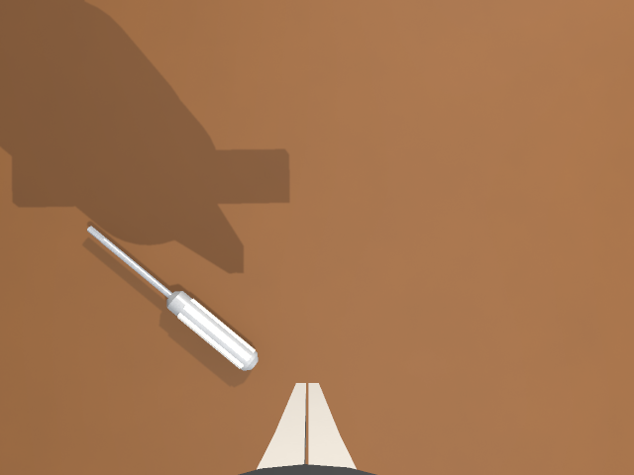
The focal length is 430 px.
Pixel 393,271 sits 24.9cm from the camera.
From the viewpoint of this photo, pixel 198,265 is 24.2cm away.
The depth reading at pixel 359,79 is 24.9cm.
